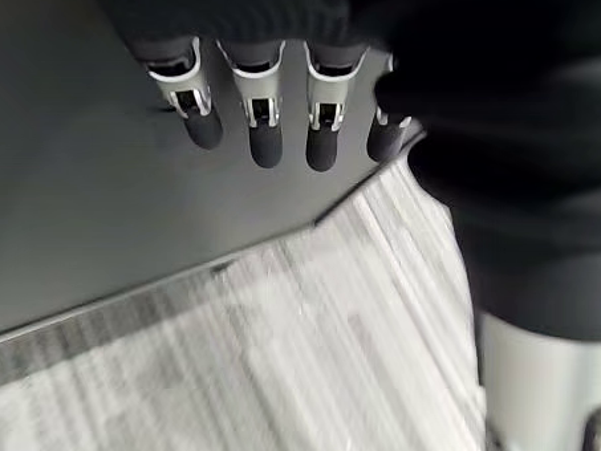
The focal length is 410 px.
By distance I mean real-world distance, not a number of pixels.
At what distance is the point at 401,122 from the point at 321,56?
4.3cm

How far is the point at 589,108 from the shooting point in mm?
44

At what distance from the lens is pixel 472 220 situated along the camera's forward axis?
63 millimetres

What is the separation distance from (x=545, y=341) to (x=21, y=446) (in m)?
0.620

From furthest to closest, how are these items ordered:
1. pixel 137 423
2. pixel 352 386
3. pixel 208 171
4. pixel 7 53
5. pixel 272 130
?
pixel 352 386 > pixel 137 423 > pixel 208 171 > pixel 272 130 > pixel 7 53

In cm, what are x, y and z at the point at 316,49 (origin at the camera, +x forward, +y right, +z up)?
(13.2, 0.5, 5.6)

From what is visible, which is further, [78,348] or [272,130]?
[78,348]

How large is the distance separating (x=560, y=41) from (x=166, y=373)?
0.644m

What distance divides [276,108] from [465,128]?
0.349 ft

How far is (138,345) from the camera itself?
59.9 centimetres

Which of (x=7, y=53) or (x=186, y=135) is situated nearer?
(x=7, y=53)

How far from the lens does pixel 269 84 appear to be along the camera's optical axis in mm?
146

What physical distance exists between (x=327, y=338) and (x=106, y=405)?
35.9cm

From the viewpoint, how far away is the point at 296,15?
80mm

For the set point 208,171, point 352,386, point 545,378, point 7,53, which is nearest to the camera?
point 545,378

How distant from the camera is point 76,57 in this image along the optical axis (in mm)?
139

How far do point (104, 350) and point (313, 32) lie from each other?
23.65 inches

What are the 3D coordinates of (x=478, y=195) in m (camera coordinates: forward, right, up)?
(0.060, 0.026, 0.004)

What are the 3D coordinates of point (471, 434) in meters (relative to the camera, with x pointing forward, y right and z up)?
(0.813, 0.333, -0.407)

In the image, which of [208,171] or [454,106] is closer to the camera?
[454,106]

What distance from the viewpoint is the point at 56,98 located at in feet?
0.496

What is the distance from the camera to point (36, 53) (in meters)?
0.134

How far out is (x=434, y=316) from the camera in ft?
2.872
